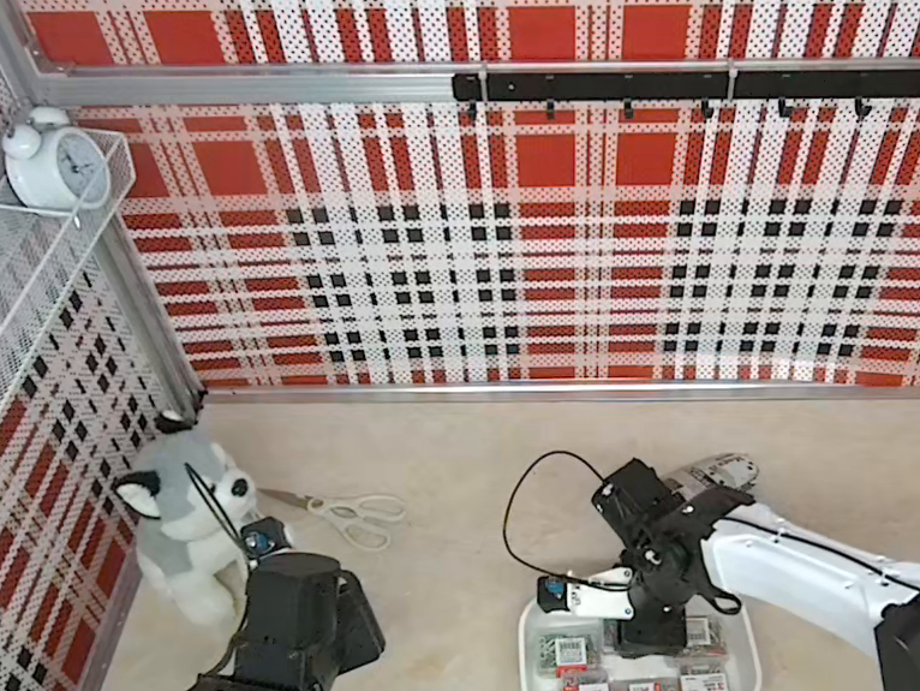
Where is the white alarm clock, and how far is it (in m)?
(46, 162), 0.810 m
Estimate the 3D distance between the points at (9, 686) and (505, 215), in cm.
74.3
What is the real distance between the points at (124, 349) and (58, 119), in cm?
34.9
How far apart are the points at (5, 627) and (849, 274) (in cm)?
105.9
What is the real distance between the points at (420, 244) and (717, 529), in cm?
61.2
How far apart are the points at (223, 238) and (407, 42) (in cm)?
35.5
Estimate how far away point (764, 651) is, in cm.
90.6
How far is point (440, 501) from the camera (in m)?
1.12
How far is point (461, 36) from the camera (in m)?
0.90
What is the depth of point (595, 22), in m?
0.89
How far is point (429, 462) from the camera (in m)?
1.18
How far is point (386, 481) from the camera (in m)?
1.16
